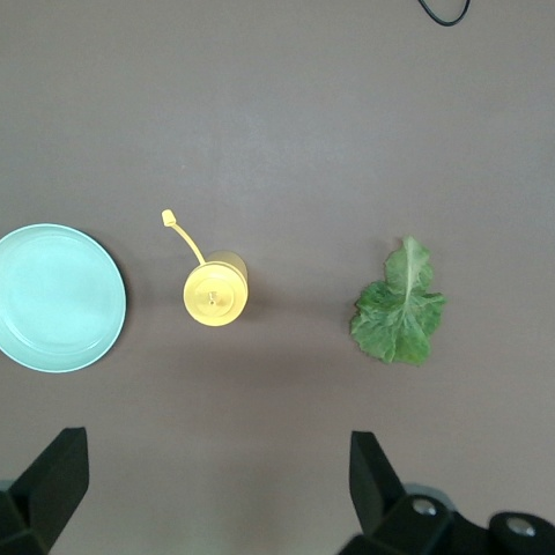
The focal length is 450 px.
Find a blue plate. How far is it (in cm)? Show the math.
Location: (50, 286)
Opposite edges: (50, 224), (50, 371)
Size in the image = 371 - 224 = 147 px
Real size ≈ 19.6 cm
Distance from the camera = focal length * real size / size in the image = 450 * 19.6 / 147 = 60.0 cm
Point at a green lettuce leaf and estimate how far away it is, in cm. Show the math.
Location: (394, 323)
Opposite edges: (382, 359), (420, 244)
Size in the image = sqrt((420 - 382)^2 + (359 - 244)^2) = 121 px
Real size ≈ 16.0 cm
Distance from the camera = focal length * real size / size in the image = 450 * 16.0 / 121 = 59.5 cm
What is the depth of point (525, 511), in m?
0.635
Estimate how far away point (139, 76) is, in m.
0.563
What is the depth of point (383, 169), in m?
0.573
